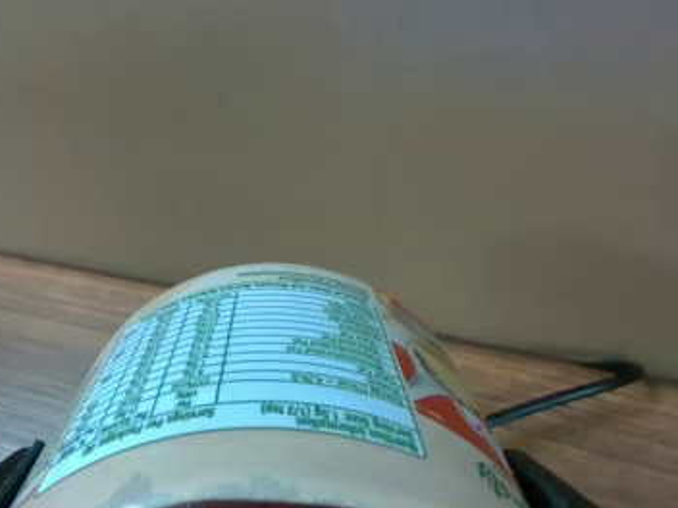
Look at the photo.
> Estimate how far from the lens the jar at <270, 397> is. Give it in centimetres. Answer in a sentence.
Measured from the camera, the jar at <270, 397> is 7.0 centimetres away.
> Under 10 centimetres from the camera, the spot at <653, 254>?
No
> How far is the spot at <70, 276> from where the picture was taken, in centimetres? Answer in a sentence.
The spot at <70, 276> is at a depth of 33.4 centimetres.
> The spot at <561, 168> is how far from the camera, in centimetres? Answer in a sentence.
The distance from the camera to the spot at <561, 168> is 19.1 centimetres.
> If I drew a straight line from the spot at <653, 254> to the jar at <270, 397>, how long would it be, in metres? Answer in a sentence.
The distance from the spot at <653, 254> to the jar at <270, 397> is 0.179 metres.
